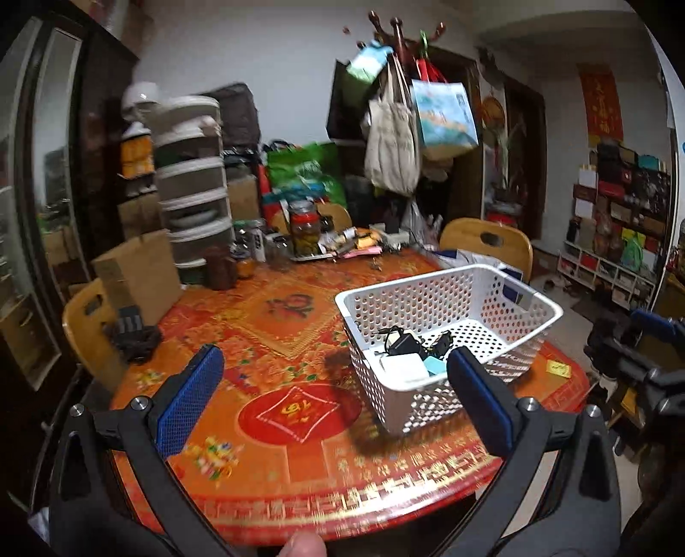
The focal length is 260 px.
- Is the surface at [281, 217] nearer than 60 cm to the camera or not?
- No.
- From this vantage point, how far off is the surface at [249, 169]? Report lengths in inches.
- Somewhere near 45.4 in.
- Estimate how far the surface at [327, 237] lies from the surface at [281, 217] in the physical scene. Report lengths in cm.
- Roughly 49.4 cm.
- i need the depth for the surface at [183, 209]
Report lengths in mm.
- 731 mm.
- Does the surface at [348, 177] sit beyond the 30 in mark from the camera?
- Yes.
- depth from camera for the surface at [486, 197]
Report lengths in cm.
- Somewhere near 216.3 cm.
